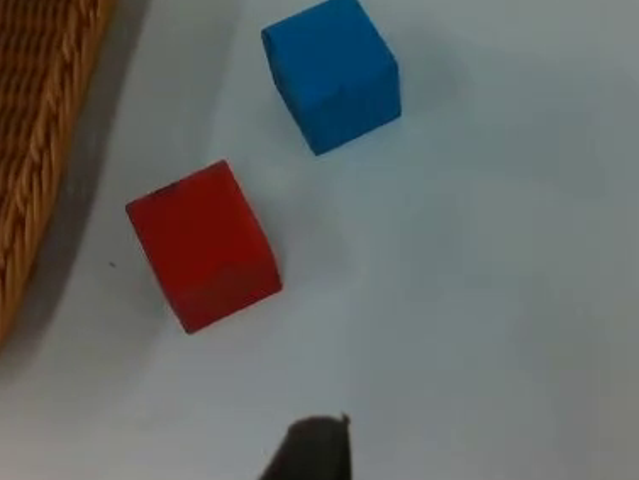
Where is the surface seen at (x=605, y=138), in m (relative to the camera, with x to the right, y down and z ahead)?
(0.142, -0.050, 0.502)

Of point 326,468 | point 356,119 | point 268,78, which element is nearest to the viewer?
point 326,468

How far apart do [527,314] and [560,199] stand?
0.062 metres

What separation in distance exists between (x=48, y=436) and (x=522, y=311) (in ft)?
0.716

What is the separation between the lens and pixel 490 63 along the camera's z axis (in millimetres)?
526

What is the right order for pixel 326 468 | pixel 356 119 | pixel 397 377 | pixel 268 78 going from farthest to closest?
pixel 268 78, pixel 356 119, pixel 397 377, pixel 326 468

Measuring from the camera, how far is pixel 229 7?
0.555 m

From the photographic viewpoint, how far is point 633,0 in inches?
21.01

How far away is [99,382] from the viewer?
47.7cm

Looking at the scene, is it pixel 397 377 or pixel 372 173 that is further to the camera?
pixel 372 173

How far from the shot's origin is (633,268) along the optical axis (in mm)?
473

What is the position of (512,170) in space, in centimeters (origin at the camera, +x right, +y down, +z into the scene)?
(9.5, -3.4, 50.0)

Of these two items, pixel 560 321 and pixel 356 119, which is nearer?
pixel 560 321

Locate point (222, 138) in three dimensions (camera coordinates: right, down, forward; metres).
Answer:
(-0.048, -0.051, 0.523)

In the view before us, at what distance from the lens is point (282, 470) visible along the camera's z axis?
0.103 m

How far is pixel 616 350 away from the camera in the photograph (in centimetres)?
45.8

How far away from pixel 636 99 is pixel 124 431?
29.3cm

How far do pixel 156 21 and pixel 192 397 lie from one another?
0.208 m

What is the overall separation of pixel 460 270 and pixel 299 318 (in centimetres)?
7.8

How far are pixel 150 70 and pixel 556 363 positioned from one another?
0.256 meters

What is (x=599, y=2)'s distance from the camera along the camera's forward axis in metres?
0.535

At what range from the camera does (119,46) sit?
551 millimetres
